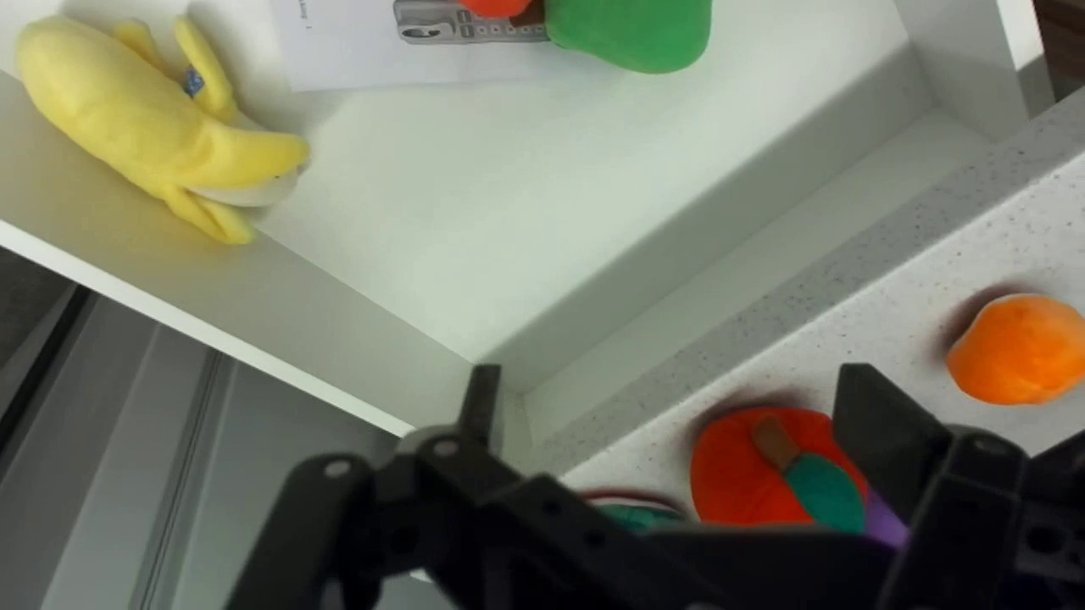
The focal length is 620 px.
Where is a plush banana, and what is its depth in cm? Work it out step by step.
Location: (111, 111)
Edge pixels: (111, 167), (208, 43)
Size in the image = √((208 − 111)² + (167 − 43)²) = 157 px
Real size ≈ 7.7 cm
Distance = focal length × real size ÷ size in the image = 620 × 7.7 ÷ 157 = 30.4 cm
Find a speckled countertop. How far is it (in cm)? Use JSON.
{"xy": [907, 289], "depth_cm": 28.1}
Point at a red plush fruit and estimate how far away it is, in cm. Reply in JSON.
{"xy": [733, 467], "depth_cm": 28.6}
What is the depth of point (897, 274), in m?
0.275
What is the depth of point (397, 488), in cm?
11.2
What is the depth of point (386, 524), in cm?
11.2
